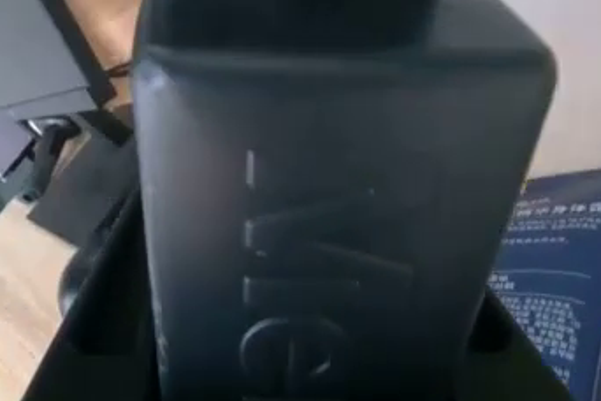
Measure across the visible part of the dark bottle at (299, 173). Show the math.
True span ≈ 3.6 cm
Opposite edges: (143, 173), (524, 173)
Apparent span = 524 − 143 = 381 px
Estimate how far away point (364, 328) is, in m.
0.07
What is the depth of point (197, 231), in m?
0.06
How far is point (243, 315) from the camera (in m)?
0.06
